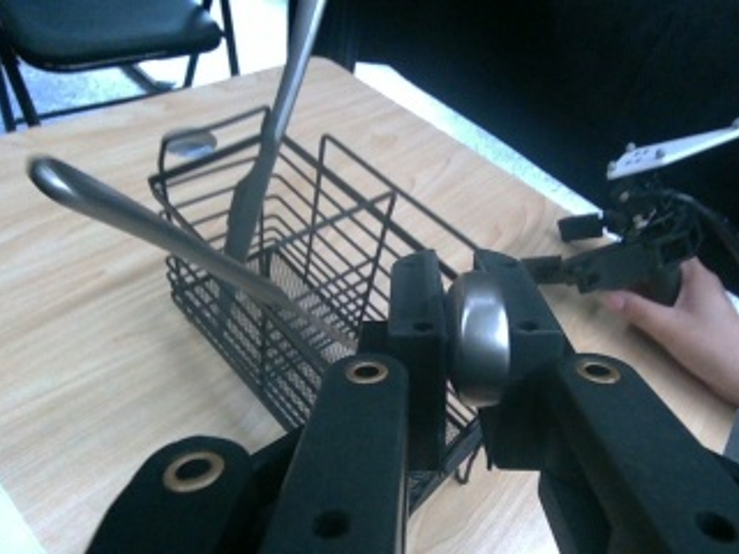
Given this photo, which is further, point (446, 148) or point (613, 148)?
point (613, 148)

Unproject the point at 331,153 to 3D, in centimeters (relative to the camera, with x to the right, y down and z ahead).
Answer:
(-3.8, -12.8, 52.2)

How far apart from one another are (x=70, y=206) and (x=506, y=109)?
1.459 metres

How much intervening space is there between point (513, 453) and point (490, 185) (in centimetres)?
47.8

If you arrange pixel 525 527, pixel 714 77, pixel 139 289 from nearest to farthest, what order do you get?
pixel 525 527, pixel 139 289, pixel 714 77

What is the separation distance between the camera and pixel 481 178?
1.766 ft

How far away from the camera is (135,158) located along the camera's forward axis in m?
0.464

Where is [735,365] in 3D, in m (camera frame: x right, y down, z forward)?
(0.272, 0.066, 0.351)

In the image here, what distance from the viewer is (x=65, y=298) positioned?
353 millimetres

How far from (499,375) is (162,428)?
27.6cm

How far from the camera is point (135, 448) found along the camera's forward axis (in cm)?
29.2

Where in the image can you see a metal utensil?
(479, 335)

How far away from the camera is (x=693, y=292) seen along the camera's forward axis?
378mm

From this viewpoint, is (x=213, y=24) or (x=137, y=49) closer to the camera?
(x=137, y=49)

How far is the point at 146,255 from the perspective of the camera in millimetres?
390

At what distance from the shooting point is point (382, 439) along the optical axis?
5.9 centimetres

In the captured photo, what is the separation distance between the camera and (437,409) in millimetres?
84

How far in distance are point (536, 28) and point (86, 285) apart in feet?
4.134
